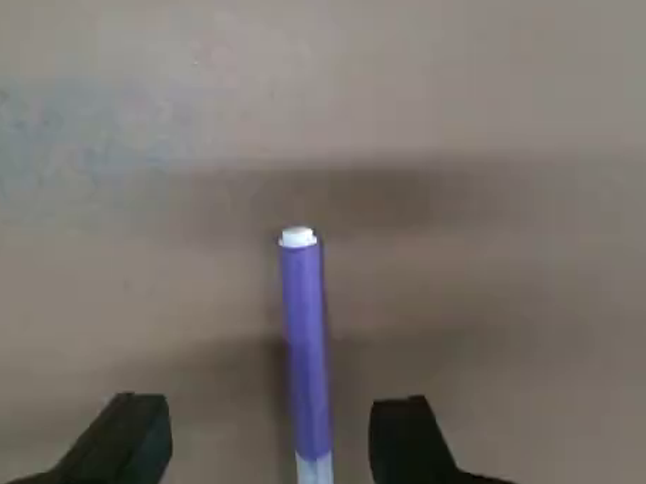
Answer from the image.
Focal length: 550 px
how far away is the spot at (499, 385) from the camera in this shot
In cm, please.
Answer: 23.8 centimeters
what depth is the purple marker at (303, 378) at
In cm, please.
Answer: 22.6 centimeters
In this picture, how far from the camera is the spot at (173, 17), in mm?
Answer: 206 millimeters
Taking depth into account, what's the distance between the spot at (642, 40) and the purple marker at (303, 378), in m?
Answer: 0.187 meters
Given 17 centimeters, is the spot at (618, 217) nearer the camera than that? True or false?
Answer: false
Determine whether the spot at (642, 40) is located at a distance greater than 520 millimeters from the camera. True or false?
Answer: false
